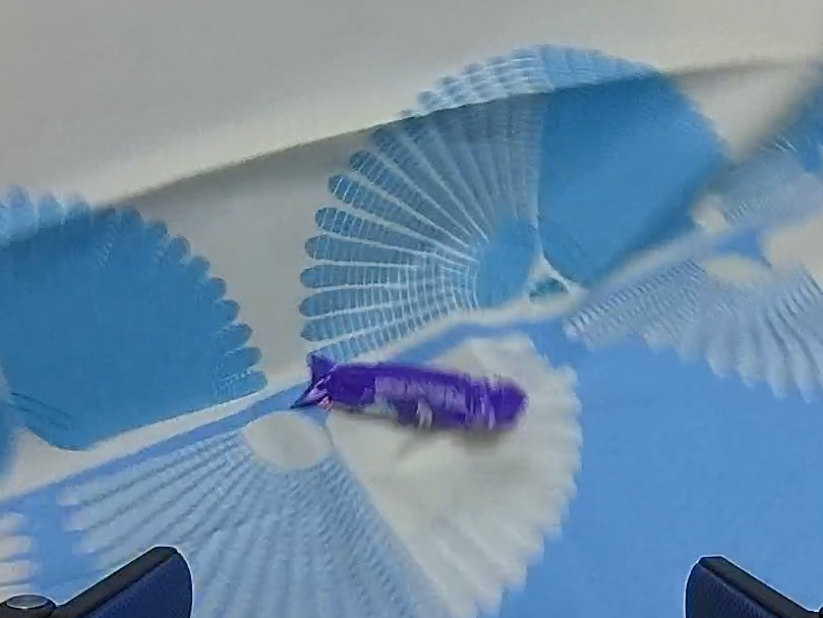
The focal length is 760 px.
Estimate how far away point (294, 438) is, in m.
0.330
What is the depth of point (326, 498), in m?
0.306
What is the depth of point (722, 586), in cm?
11.3
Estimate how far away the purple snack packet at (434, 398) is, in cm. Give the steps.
Actual span: about 9.7 cm
Edge pixels: (310, 381), (522, 411)
Span in pixels = sqrt((522 - 310)^2 + (411 - 381)^2) = 214 px
Depth = focal length * actual span / span in pixels = 760 * 9.7 / 214 = 34.4 cm
